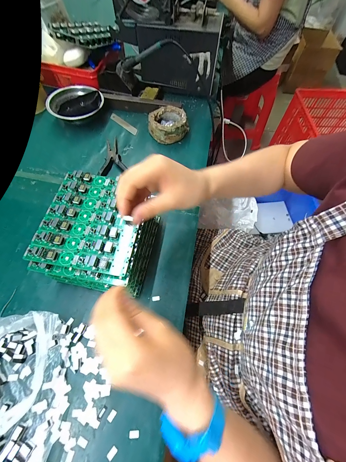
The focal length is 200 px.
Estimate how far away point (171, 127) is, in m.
0.446
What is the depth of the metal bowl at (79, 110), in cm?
48.0
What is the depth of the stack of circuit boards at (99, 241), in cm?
30.9
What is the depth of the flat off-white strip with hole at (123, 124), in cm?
49.3
